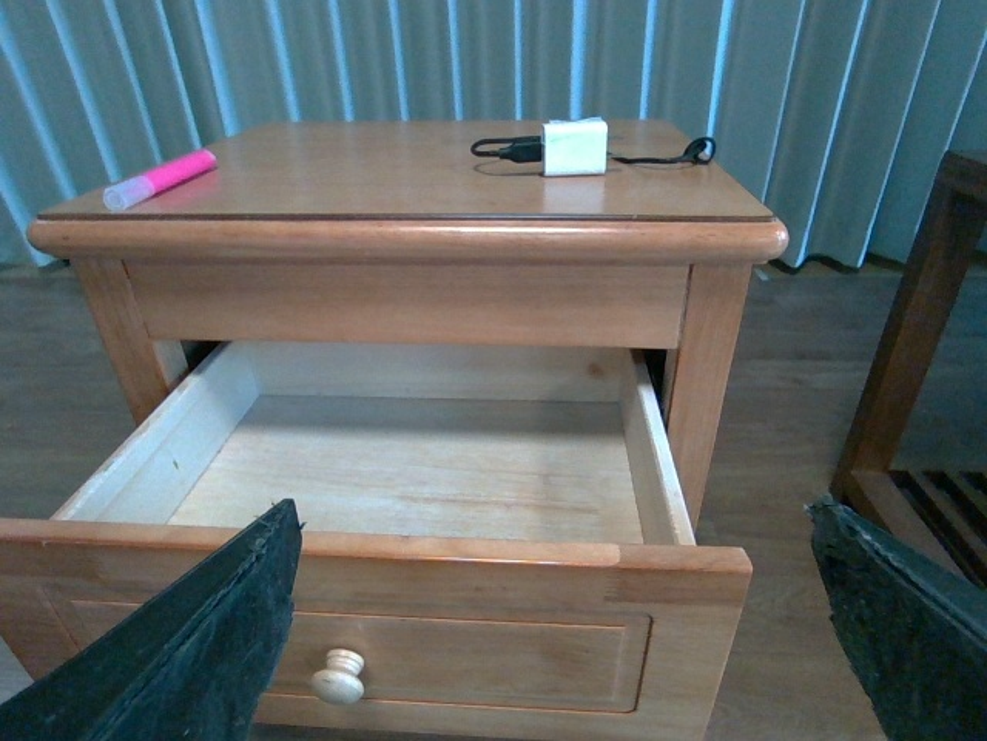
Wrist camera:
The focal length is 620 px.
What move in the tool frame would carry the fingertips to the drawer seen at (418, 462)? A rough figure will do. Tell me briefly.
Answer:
Shift 7 centimetres left, 22 centimetres down and 30 centimetres forward.
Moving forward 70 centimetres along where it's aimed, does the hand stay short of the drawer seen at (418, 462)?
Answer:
nope
